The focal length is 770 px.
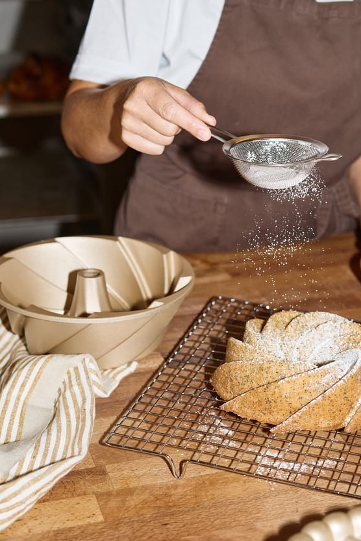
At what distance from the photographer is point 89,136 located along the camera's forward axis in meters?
1.36

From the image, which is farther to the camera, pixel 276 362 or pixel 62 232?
pixel 62 232

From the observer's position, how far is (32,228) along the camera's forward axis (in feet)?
10.4

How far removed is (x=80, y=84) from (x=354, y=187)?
2.14ft

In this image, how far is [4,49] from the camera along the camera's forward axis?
3.37 meters

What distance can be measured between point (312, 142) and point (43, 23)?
8.25 ft

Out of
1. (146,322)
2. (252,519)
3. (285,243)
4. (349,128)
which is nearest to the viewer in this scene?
(252,519)

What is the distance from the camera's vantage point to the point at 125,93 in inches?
45.5

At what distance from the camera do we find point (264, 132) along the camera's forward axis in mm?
1496

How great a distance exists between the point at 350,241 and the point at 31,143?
7.40 feet

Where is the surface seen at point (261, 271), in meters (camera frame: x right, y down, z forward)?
(0.15, 0.00, 1.38)

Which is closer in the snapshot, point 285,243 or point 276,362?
point 276,362

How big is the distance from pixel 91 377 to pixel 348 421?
0.32m

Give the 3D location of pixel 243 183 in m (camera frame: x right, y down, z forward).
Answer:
(0.13, -0.17, 1.55)

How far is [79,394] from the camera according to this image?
96 cm

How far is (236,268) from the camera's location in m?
1.40

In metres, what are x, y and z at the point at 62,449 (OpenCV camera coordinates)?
(-0.13, 0.20, 0.89)

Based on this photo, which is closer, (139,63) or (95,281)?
(95,281)

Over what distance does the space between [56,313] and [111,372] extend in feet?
0.37

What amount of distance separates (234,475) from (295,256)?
22.9 inches

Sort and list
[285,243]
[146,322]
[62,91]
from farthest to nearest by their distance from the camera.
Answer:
[62,91] > [285,243] > [146,322]

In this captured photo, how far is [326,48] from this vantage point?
1.45 m

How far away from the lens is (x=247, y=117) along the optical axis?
57.7 inches
